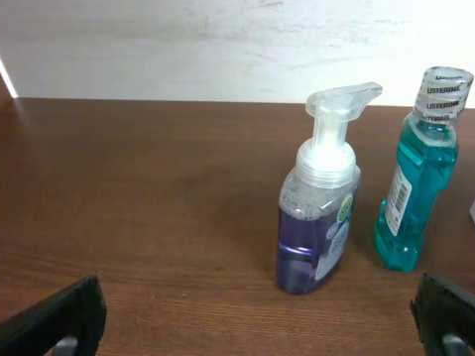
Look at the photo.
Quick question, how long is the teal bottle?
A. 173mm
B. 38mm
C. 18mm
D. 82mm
A

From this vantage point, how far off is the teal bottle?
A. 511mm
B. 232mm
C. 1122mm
B

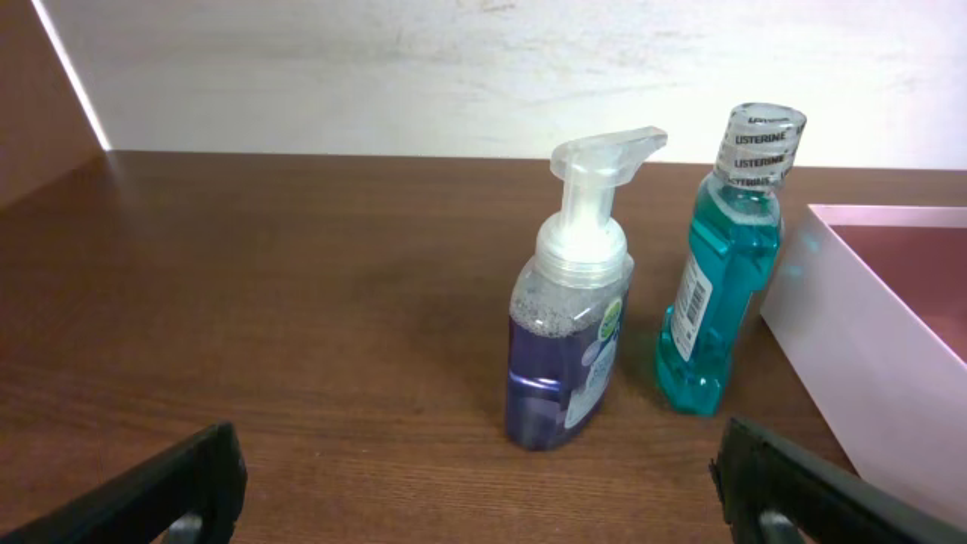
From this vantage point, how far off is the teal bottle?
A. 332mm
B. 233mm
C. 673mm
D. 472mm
B

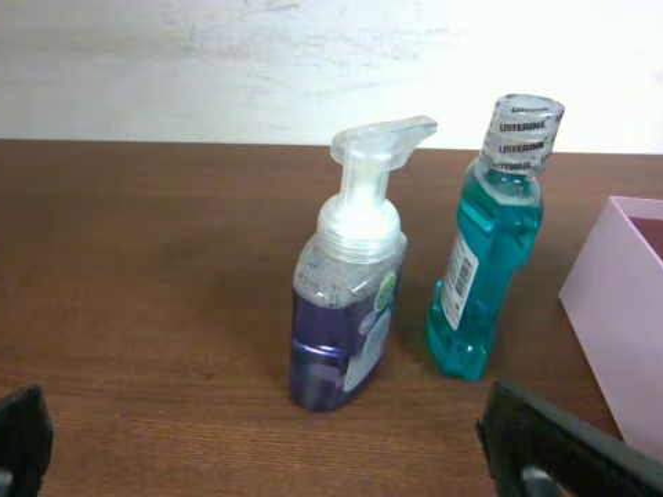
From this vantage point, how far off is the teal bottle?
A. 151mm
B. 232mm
B

